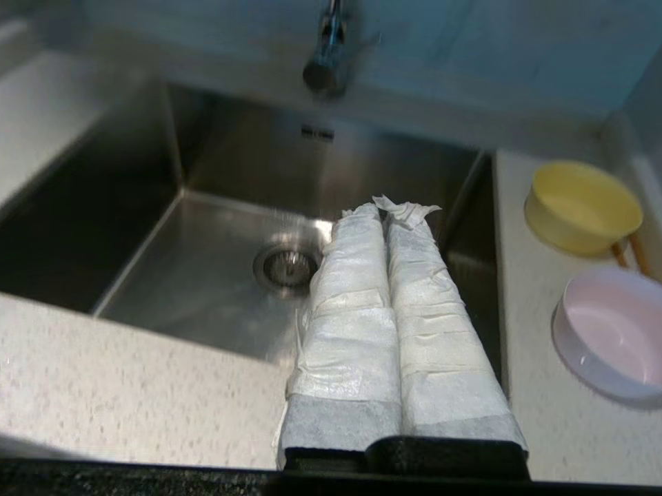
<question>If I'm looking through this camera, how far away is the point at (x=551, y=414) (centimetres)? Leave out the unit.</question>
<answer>35.5</answer>
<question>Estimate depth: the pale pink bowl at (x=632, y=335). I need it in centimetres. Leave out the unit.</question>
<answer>40.6</answer>
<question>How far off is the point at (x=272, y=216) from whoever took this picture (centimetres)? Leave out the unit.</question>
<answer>78.4</answer>
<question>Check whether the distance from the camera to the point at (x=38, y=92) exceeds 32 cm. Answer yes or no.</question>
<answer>Yes</answer>
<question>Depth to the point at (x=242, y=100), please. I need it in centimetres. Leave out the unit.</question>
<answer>66.1</answer>
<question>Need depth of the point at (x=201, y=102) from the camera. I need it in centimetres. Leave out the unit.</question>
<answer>67.7</answer>
